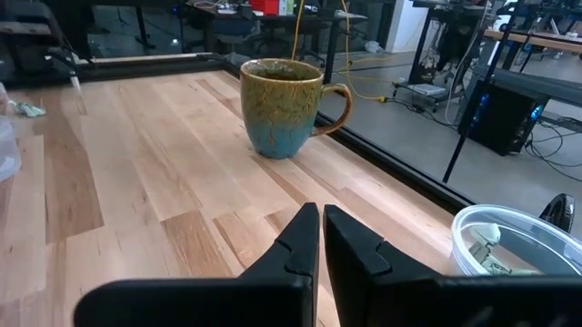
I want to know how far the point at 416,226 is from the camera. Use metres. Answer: 0.313 m
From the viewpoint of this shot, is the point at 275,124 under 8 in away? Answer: no
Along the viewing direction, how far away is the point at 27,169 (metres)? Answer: 0.333 m
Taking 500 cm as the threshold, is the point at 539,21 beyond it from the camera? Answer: no
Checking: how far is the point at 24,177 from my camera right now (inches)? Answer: 12.6 in
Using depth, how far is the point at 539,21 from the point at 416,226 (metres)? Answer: 2.866 m
